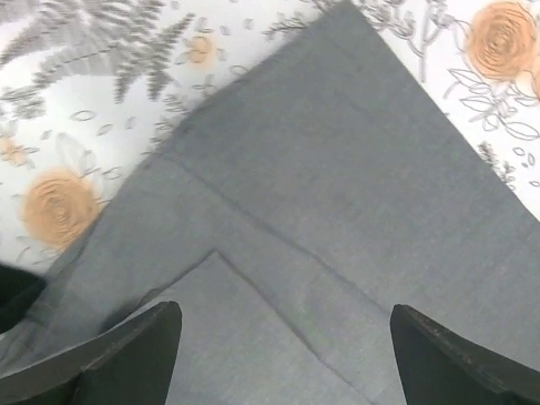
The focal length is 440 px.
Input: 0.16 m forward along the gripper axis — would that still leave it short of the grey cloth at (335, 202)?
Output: no
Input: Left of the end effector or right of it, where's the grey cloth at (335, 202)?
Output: right
